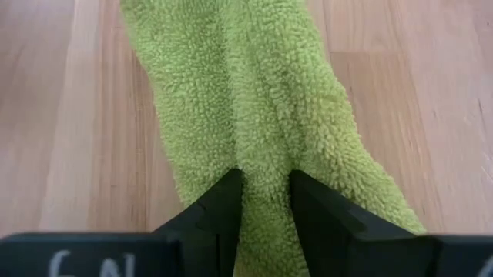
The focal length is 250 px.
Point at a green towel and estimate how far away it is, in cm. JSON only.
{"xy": [265, 157], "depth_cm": 10.6}
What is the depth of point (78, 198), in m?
0.11
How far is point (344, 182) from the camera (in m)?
0.10
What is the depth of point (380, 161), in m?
0.12
